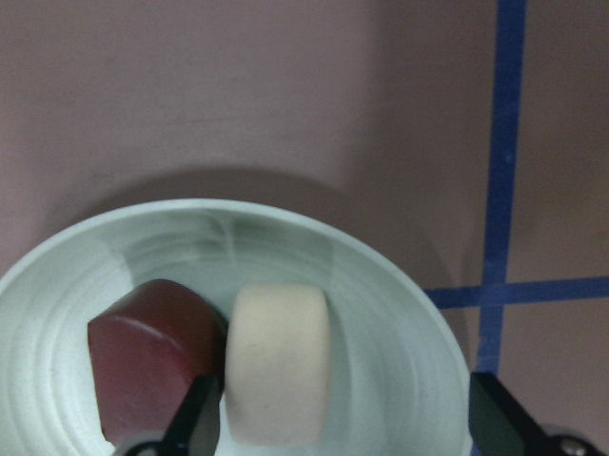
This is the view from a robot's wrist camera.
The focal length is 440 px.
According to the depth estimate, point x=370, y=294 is 0.170 m from the camera.
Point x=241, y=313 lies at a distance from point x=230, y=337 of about 0.009 m.
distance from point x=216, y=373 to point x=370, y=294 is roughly 0.065 m
